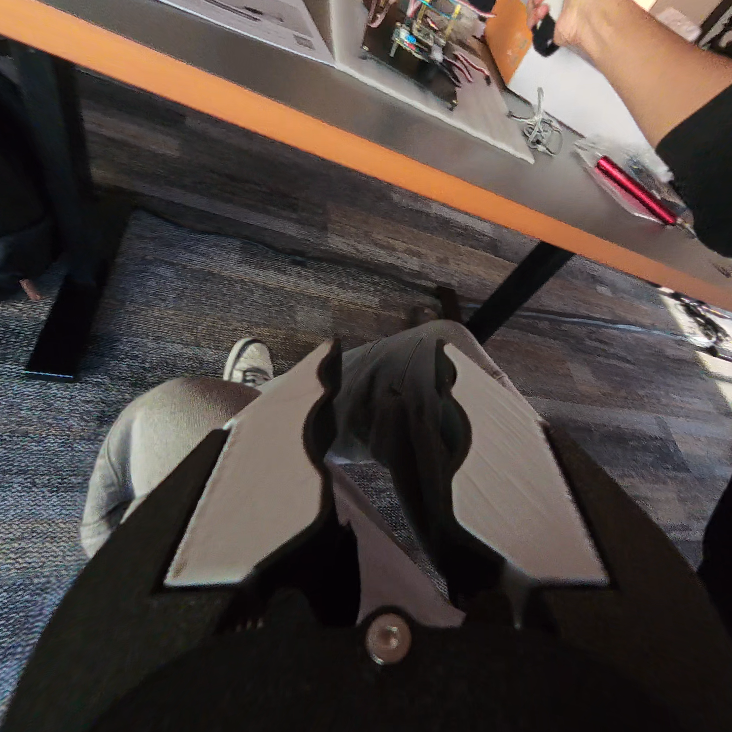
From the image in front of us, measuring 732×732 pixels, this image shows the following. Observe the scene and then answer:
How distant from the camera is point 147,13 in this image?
34.8 cm

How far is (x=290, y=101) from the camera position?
0.36 m

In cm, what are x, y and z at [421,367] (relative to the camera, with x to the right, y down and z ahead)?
(5.1, 0.3, 34.4)

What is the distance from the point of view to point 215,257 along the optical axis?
1177mm

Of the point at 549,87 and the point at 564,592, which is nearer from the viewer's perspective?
the point at 564,592

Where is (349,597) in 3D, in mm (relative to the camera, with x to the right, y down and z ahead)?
(-9, 148, 247)

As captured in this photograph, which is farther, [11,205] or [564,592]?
[11,205]

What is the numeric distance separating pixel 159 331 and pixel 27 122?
426 millimetres

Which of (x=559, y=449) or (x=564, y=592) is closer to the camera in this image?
(x=564, y=592)

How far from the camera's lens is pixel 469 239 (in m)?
1.80

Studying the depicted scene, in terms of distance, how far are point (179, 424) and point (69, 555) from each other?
1.989 ft

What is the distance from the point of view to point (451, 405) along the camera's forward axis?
10.2cm

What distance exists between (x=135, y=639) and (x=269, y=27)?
53.6 centimetres

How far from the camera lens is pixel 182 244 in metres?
1.16

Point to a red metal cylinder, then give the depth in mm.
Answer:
(633, 190), 646 mm

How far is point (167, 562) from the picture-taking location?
0.07m

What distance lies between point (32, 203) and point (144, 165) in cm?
59.3

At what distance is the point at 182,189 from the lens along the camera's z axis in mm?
1272
